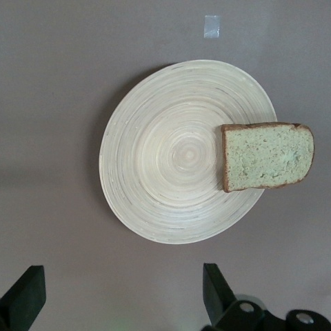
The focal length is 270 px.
What would you say the width of the bread at [267, 156] is?
~14.6 centimetres
distance from camera to the plate at [167, 152]?
~43.9 centimetres
Distance from the bread at [267, 156] to the plate at [167, 152]?
~16.5 centimetres
